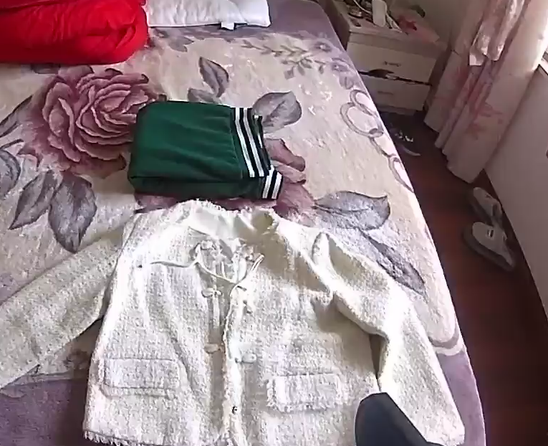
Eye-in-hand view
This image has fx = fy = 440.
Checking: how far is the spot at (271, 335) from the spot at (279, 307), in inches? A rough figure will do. 3 in
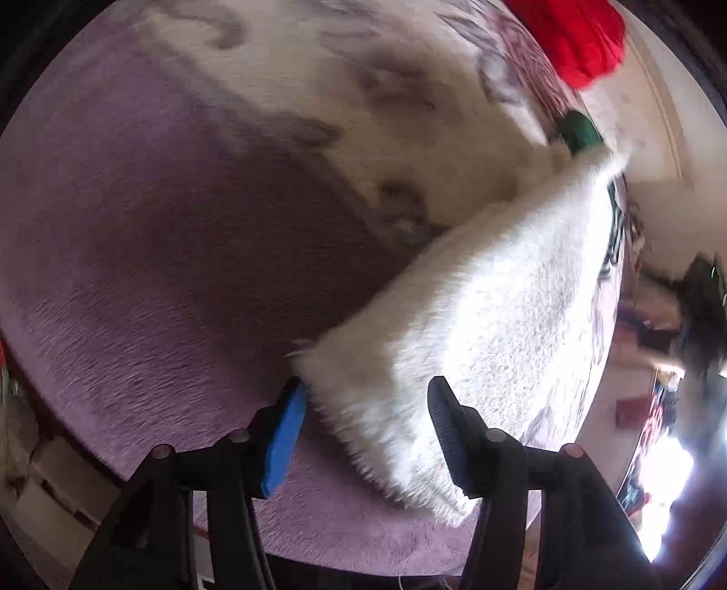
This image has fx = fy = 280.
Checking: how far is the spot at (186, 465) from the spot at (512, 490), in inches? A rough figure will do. 3 in
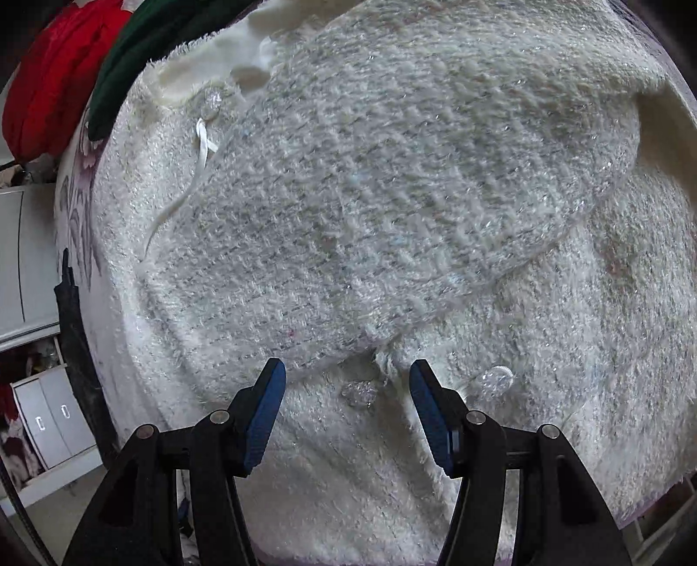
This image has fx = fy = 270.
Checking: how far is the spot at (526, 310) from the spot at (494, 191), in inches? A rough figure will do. 2 in
